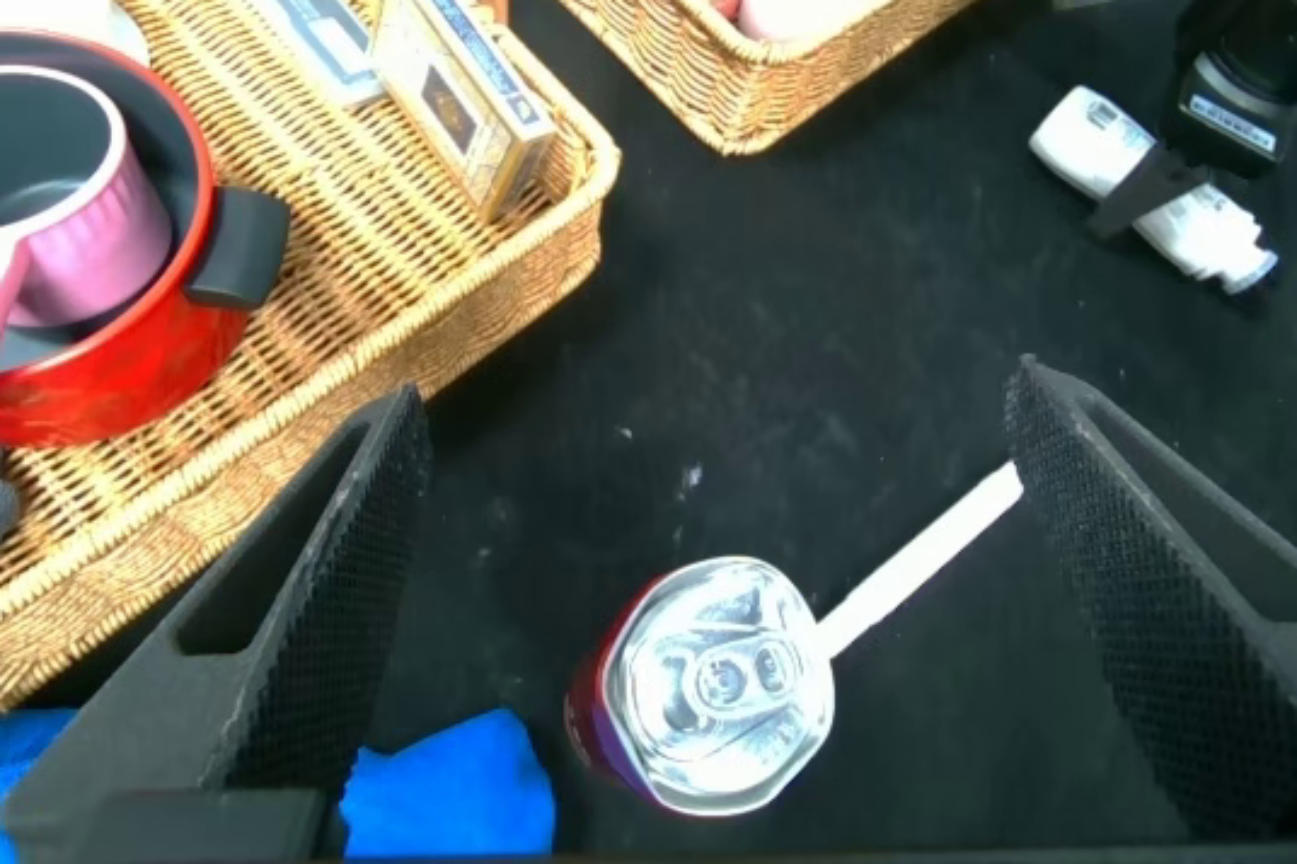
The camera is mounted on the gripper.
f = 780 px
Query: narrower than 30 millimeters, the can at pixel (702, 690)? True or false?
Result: false
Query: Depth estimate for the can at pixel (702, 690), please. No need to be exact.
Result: approximately 7 inches
